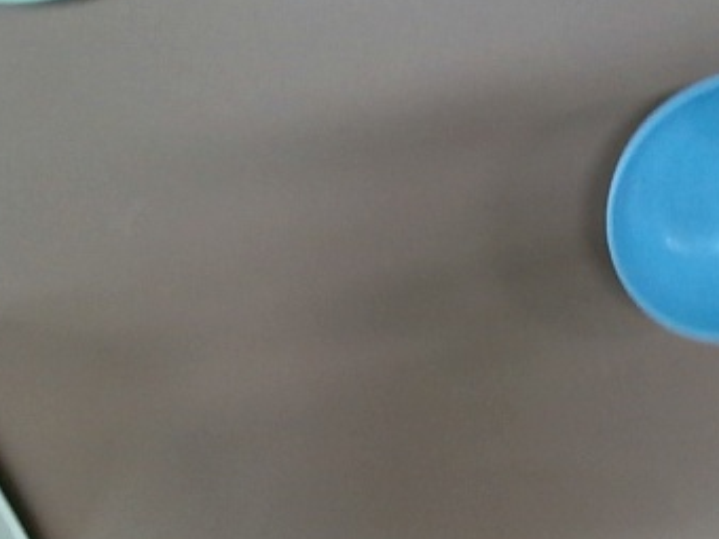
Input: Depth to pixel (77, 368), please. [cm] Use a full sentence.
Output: The distance from the camera to pixel (77, 368) is 51.3 centimetres.
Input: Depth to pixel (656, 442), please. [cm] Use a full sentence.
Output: The distance from the camera to pixel (656, 442) is 47.6 centimetres.
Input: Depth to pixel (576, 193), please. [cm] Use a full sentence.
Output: The distance from the camera to pixel (576, 193) is 43.0 centimetres.
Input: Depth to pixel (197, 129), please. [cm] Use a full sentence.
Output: The distance from the camera to pixel (197, 129) is 44.9 centimetres.
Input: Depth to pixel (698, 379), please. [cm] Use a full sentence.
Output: The distance from the camera to pixel (698, 379) is 45.7 centimetres.
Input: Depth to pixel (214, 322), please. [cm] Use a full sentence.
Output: The distance from the camera to pixel (214, 322) is 48.8 centimetres.
